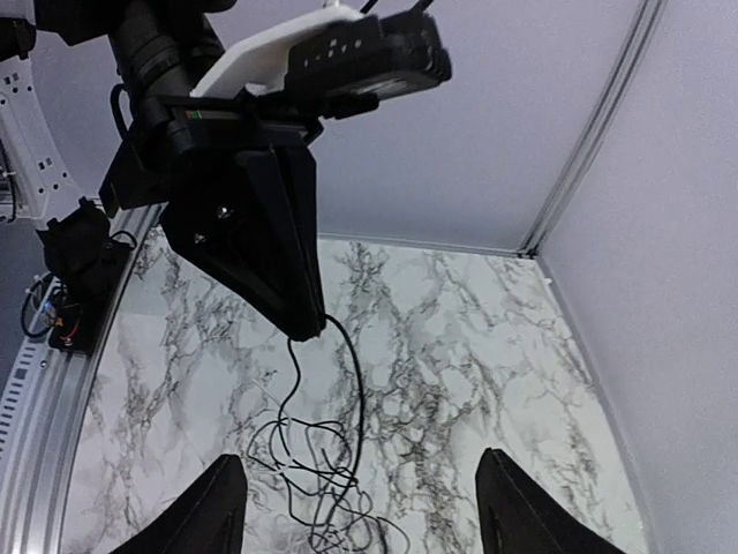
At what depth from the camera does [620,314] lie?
1.753ft

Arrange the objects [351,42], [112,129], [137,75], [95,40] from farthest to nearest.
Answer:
[112,129], [95,40], [137,75], [351,42]

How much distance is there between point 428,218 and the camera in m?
0.722

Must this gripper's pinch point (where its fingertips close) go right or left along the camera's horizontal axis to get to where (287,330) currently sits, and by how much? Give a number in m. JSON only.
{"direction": "left", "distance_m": 0.033}

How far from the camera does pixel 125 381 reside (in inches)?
15.90

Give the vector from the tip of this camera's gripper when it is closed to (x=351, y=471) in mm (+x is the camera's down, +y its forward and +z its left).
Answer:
(161, 300, 10)

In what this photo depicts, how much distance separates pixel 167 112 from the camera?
0.119 metres

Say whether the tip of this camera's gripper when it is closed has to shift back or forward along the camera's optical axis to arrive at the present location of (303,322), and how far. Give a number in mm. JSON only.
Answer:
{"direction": "forward", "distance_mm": 73}

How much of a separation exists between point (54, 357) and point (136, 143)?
43.8 cm

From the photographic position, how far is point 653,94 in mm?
462

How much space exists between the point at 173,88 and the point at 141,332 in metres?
0.400

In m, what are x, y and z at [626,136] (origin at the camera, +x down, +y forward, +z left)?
(-0.226, 0.529, -0.442)

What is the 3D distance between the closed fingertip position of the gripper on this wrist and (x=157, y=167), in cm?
12.1

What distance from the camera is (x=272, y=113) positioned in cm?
16.6

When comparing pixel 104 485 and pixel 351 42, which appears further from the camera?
pixel 104 485

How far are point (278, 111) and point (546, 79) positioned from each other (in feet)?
1.812

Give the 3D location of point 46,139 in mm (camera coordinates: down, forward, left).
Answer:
(-146, 322, 341)

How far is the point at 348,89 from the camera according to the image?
0.124 metres

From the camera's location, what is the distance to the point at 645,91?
0.478 meters

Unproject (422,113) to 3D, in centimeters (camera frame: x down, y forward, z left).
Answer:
(-24.6, 57.4, -9.7)

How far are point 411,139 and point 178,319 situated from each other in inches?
17.25

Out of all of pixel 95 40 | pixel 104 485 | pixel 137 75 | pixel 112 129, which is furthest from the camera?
pixel 112 129

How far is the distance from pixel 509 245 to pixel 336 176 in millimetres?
395

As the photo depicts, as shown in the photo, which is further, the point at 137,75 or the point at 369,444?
the point at 369,444

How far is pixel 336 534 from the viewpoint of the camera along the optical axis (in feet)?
1.119

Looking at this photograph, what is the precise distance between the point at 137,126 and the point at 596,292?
68.2 centimetres

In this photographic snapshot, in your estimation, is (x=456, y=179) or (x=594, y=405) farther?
(x=456, y=179)
